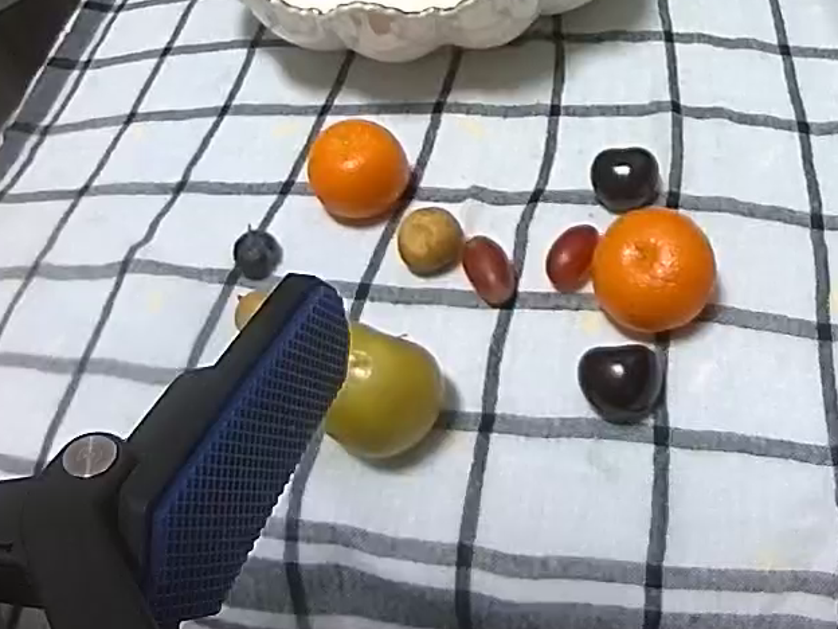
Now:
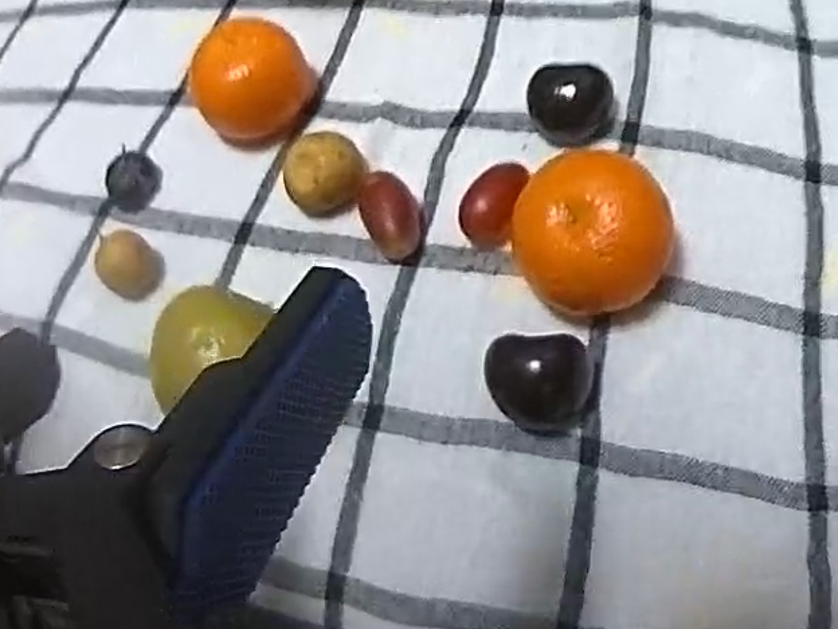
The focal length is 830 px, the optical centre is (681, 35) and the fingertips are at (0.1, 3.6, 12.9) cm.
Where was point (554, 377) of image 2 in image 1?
[634, 377]
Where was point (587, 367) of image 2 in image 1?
[656, 372]
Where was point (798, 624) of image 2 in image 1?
[833, 549]
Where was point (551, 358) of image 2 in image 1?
[631, 362]
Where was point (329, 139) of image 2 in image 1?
[436, 212]
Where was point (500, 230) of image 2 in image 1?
[580, 274]
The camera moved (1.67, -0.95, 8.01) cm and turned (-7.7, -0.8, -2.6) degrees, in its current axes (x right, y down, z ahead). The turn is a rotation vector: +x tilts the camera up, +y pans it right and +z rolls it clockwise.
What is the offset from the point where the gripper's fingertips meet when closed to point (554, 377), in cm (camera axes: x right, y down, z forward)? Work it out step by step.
Match in image 1: (634, 377)
Lens distortion: large, but it mostly cancels out here
Corrected for the turn = (634, 377) rotated by (7.7, 0.8, 2.6) degrees = (635, 250)
Parallax in y = 250 - 377 = -127 px
Pixels from centre = 250 - 35 = 215 px
Depth = (focal length * move down - pixels from centre * move ahead) / parallax = (830 * (-0.95) - 215 * 8.01) / (-127) = (-788.5 - 1722.15) / (-127) = -2510.65 / (-127) = 19.8 cm
Right of the camera ≈ -3.2 cm
Down from the camera ≈ 8.7 cm
From the fingertips = (right, down, depth) - fingertips = (-3.2, 8.7, 19.8) - (0.1, 3.6, 12.9) = (-3.3, 5.1, 6.9) cm
Would the fingertips close on that exact spot? no
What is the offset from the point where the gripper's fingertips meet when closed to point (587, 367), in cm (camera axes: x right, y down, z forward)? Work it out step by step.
Match in image 1: (656, 372)
Lens distortion: large, but it mostly cancels out here
Corrected for the turn = (656, 372) rotated by (7.7, 0.8, 2.6) degrees = (656, 247)
Parallax in y = 247 - 367 = -120 px
Pixels from centre = 247 - 35 = 212 px
Depth = (focal length * move down - pixels from centre * move ahead) / parallax = (830 * (-0.95) - 212 * 8.01) / (-120) = (-788.5 - 1698.12) / (-120) = -2486.62 / (-120) = 20.7 cm
Right of the camera ≈ -2.5 cm
Down from the camera ≈ 8.9 cm
From the fingertips = (right, down, depth) - fingertips = (-2.5, 8.9, 20.7) - (0.1, 3.6, 12.9) = (-2.6, 5.3, 7.8) cm
Would the fingertips close on that exact spot? no
